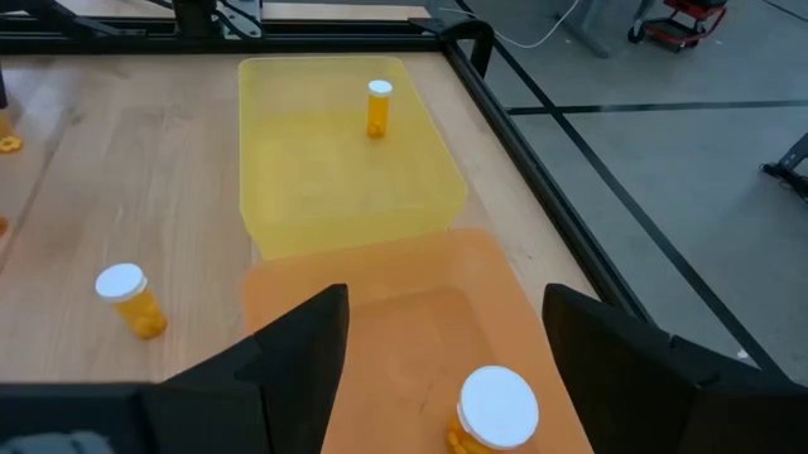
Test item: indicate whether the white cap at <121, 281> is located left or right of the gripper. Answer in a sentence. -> Horizontally, the white cap at <121, 281> is offset from the gripper to the left.
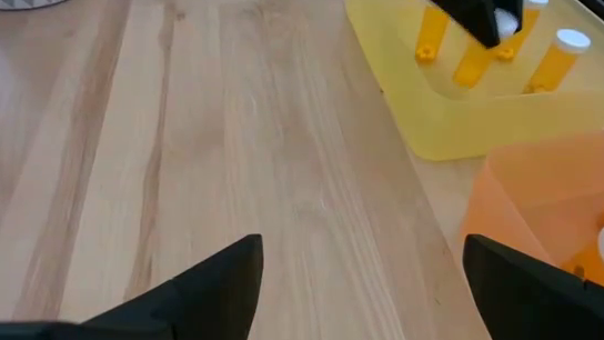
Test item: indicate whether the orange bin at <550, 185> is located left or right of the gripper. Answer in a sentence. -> Horizontally, the orange bin at <550, 185> is offset from the gripper to the right.
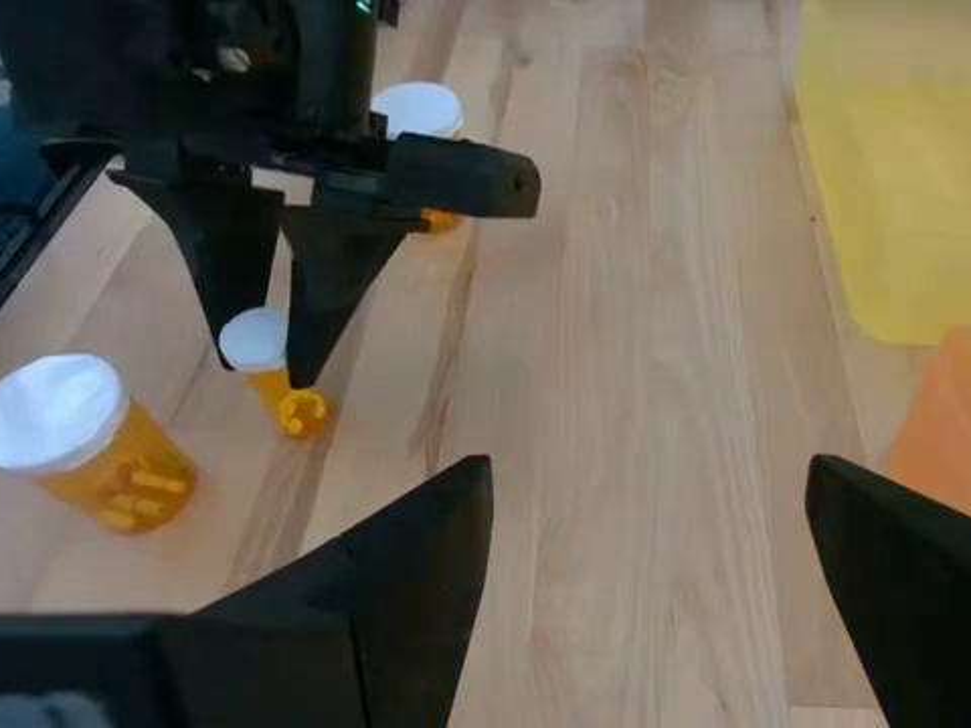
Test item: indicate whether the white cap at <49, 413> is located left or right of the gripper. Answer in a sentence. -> Horizontally, the white cap at <49, 413> is offset from the gripper to the left.
